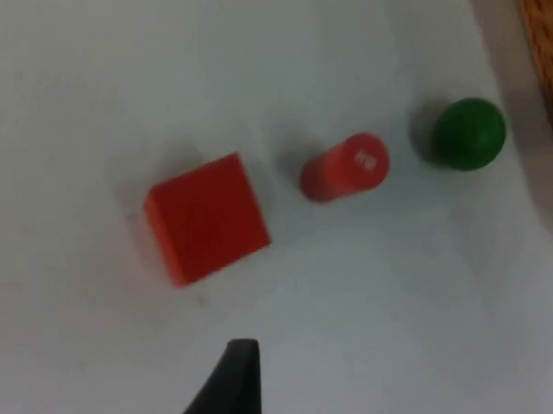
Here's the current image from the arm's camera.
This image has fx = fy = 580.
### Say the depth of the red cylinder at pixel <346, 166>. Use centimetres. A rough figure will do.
29

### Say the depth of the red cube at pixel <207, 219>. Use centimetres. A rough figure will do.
28

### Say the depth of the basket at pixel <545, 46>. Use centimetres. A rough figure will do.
40

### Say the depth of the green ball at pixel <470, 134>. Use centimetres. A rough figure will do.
35

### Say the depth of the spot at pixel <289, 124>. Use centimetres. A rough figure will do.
36

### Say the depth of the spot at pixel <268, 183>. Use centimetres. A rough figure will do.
35

